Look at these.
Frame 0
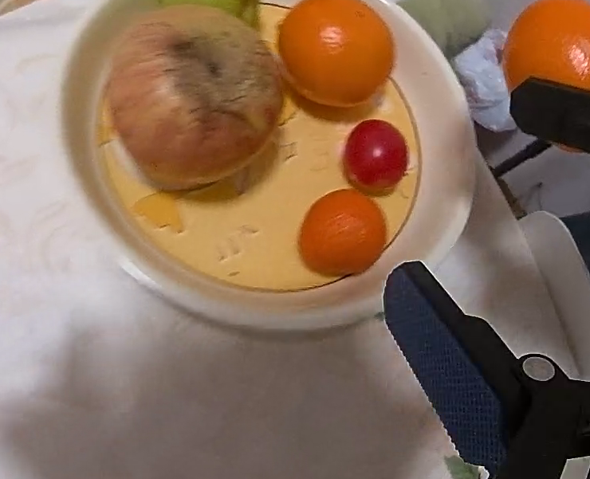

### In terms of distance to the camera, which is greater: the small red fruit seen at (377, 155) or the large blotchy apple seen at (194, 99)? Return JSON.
{"value": "small red fruit"}

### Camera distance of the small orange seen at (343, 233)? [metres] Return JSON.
{"value_m": 0.190}

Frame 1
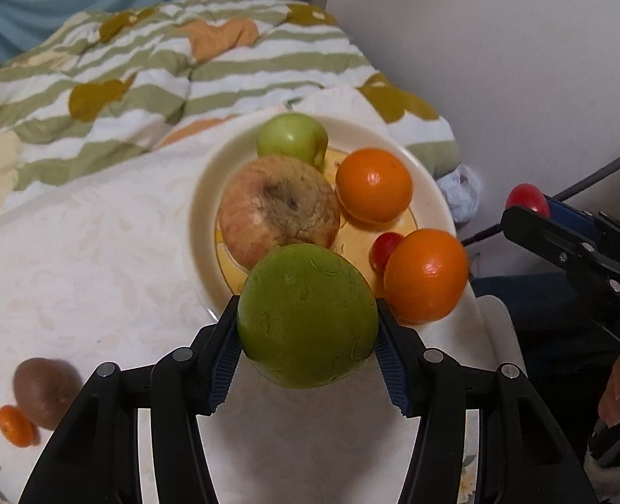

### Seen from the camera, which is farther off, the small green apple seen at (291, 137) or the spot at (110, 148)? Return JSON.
{"value": "spot at (110, 148)"}

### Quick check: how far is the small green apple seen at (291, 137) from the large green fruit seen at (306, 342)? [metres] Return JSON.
{"value_m": 0.138}

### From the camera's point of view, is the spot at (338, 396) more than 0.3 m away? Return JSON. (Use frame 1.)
{"value": false}

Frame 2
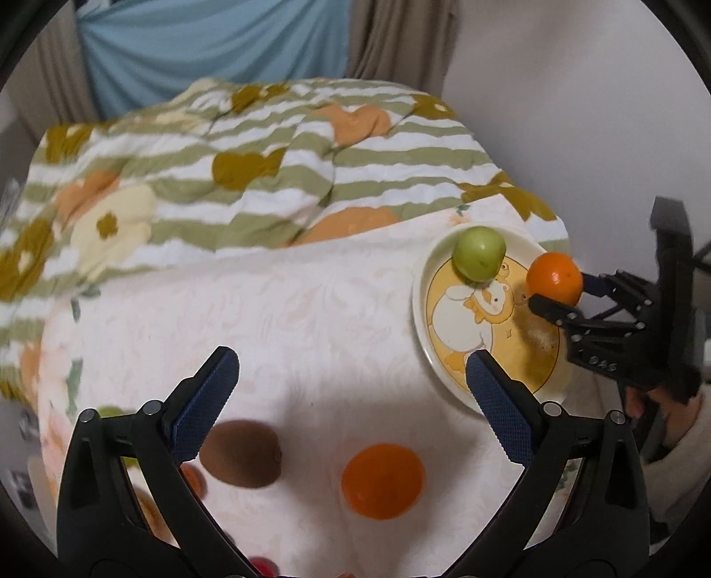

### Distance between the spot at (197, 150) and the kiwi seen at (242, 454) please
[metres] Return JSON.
{"value_m": 0.684}

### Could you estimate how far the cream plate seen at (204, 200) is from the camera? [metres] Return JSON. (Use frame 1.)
{"value_m": 0.174}

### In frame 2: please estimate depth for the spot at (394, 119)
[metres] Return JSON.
{"value_m": 0.742}

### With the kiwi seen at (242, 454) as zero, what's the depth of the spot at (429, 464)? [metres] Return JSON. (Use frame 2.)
{"value_m": 0.037}

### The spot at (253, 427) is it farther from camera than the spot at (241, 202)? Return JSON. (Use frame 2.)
{"value": false}

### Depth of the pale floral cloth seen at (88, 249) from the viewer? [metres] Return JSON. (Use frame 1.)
{"value_m": 0.161}

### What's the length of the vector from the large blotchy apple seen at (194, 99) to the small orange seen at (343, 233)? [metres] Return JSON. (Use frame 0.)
{"value_m": 0.076}

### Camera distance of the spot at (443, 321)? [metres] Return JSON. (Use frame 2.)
{"value_m": 0.233}

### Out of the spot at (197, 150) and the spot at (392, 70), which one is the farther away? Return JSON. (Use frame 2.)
{"value": "spot at (392, 70)"}

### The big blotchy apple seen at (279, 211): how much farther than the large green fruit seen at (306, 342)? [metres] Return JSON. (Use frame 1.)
{"value_m": 0.053}

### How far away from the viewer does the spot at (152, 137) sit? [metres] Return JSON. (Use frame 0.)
{"value_m": 0.161}

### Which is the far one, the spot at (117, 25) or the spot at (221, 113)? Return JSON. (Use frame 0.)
{"value": "spot at (117, 25)"}

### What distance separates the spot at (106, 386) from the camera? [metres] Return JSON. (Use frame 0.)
{"value_m": 0.182}

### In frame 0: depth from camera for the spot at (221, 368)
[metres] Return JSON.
{"value_m": 0.198}

